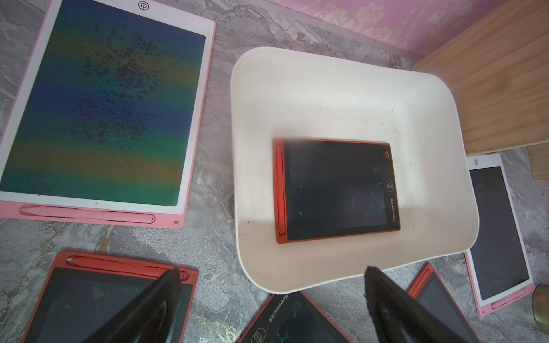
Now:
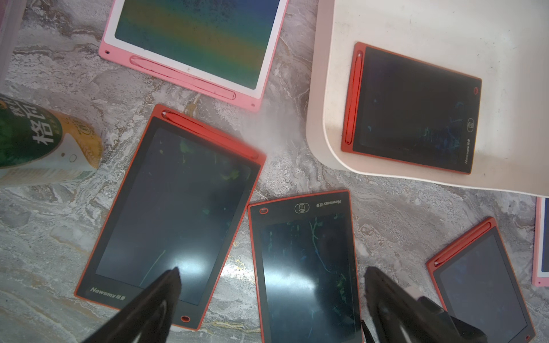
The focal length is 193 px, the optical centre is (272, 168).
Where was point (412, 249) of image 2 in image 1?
[366, 320]
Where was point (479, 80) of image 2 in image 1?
[388, 144]
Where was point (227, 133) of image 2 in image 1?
[150, 259]
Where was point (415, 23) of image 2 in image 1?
[324, 108]
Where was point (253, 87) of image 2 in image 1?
[174, 204]
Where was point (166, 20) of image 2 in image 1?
[66, 157]
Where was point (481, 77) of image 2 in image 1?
[389, 142]
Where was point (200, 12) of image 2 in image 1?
[107, 141]
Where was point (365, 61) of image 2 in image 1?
[285, 151]
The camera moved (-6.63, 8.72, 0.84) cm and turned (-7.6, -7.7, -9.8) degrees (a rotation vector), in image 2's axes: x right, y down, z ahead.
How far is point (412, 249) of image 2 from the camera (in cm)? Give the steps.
In image 1: (366, 320)
Lens distortion: small, but non-square pixels can throw off triangulation
Depth by eye ~ 29.5 cm
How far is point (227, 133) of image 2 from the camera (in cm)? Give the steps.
In image 1: (150, 259)
Lens distortion: small, but non-square pixels can throw off triangulation
Depth by eye ~ 24.6 cm
